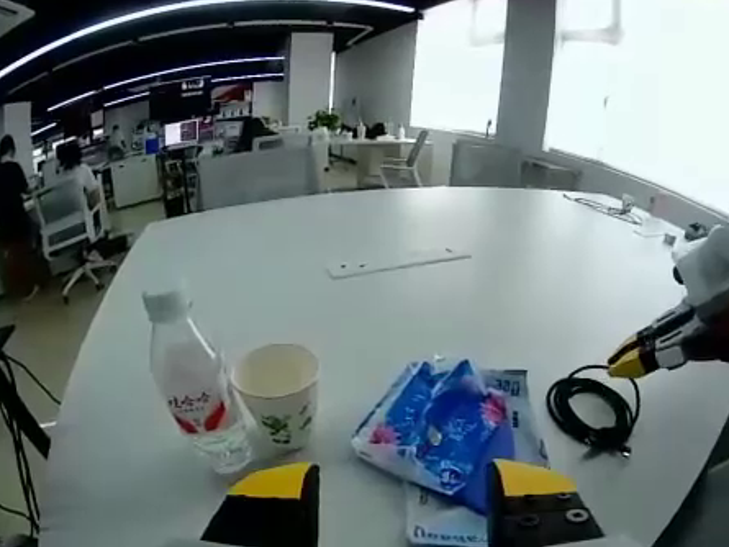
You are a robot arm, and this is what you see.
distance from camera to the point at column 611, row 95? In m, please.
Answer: 1.910
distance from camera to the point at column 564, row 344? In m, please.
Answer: 0.416
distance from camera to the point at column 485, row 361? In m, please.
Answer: 0.391
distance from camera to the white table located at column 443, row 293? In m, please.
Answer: 0.539
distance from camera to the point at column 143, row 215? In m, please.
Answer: 3.976
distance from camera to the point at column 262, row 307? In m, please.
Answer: 0.502
